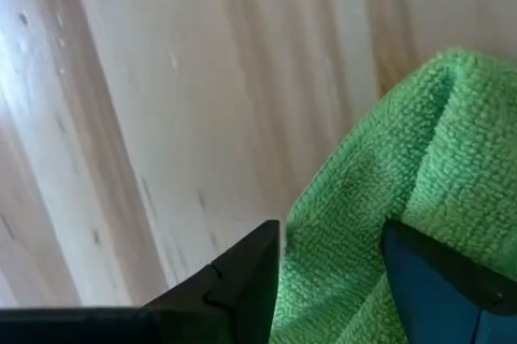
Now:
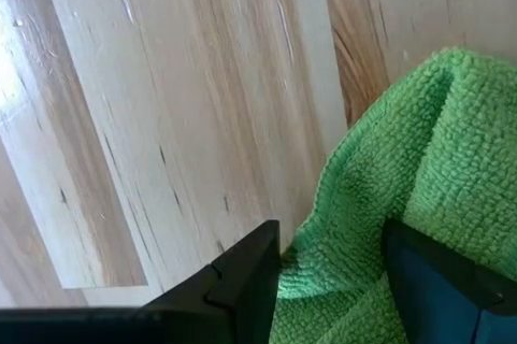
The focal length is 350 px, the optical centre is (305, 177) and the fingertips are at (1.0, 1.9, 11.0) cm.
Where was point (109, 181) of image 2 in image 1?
[132, 183]
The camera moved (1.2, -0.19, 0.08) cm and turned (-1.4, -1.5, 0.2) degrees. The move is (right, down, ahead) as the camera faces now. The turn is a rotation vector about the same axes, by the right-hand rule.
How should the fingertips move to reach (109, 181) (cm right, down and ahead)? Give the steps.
Match in image 1: (132, 183)
Lens distortion: small
Corrected for the turn = (132, 183) rotated by (1.4, 1.5, -0.2) degrees = (143, 175)
Parallax in x = 143 − 109 = 34 px
Pixels from centre = 143 − 305 = -162 px
Depth = (focal length × move right − pixels from centre × move ahead) ÷ parallax = (350 × 1.2 − (-162) × 0.08) ÷ 34 = (420 − (-12.96)) ÷ 34 = 432.96 ÷ 34 = 12.7 cm
Right of the camera = (x − centre x) × depth ÷ focal length = (109 − 305) × 12.7 ÷ 350 = -7.1 cm
Down from the camera = (y − centre y) × depth ÷ focal length = (181 − 177) × 12.7 ÷ 350 = 0.1 cm
From the fingertips = (right, down, depth) − fingertips = (-7.1, 0.1, 12.7) − (1.0, 1.9, 11.0) = (-8.1, -1.8, 1.7) cm
If I closed now, would that point be between the fingertips? no
